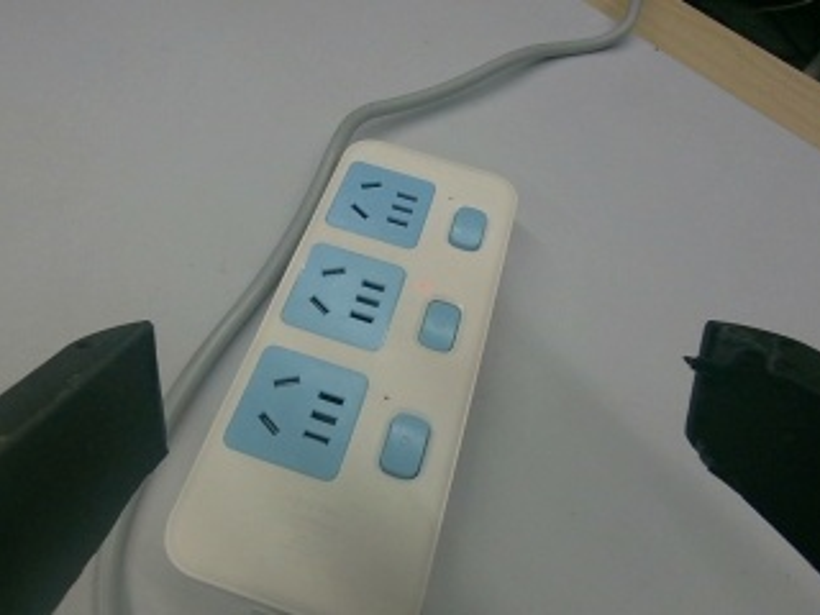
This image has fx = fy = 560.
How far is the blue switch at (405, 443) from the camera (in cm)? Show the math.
Actual size ~ 1.7 cm
Endpoints: (397, 474), (414, 415)
Apparent size = sqrt((414 - 397)**2 + (474 - 415)**2) = 61 px
Depth = focal length * actual size / apparent size = 560 * 1.7 / 61 = 15.6 cm
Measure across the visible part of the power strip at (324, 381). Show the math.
Actual size ~ 6.9 cm
Endpoints: (243, 362), (465, 415)
Apparent size = sqrt((465 - 243)**2 + (415 - 362)**2) = 228 px
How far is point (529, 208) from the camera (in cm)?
24.7
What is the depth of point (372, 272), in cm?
18.8
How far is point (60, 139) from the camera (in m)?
0.25
